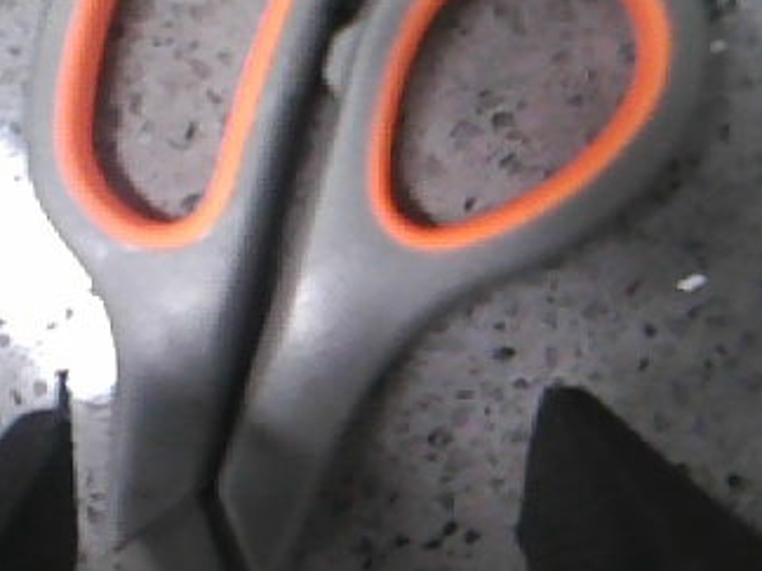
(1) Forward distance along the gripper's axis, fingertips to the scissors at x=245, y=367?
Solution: 0.026 metres.
